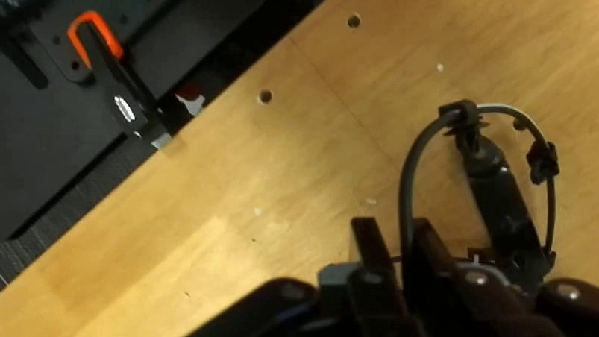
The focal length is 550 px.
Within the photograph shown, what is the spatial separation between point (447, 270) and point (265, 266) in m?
0.280

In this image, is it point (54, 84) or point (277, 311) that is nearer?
point (277, 311)

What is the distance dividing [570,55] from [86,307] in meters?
0.402

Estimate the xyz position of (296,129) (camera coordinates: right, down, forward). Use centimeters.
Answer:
(-0.2, -2.8, 40.4)

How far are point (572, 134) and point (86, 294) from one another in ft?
1.245

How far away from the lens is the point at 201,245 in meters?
0.415

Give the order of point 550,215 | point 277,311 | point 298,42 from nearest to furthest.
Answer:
point 277,311
point 550,215
point 298,42

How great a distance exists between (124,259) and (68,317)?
70mm

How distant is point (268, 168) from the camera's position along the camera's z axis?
1.336ft

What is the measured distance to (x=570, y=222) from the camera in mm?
358

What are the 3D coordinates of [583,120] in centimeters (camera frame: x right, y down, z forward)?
(18.6, -3.1, 36.2)

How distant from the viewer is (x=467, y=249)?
0.369m

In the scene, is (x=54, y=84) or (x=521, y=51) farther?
(x=54, y=84)

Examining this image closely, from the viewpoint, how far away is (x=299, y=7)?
0.429 m

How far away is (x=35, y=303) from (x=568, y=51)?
17.52 inches

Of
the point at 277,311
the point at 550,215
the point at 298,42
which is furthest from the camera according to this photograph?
the point at 298,42

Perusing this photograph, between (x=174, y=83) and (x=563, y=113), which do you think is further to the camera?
(x=174, y=83)

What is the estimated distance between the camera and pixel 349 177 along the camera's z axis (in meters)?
0.392

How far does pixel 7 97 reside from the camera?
0.458 meters

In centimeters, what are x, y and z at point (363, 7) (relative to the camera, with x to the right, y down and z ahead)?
(4.6, -11.5, 40.1)

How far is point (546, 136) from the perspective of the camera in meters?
0.366

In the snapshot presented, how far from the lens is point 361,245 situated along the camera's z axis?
0.487ft

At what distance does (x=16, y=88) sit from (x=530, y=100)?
1.306 ft
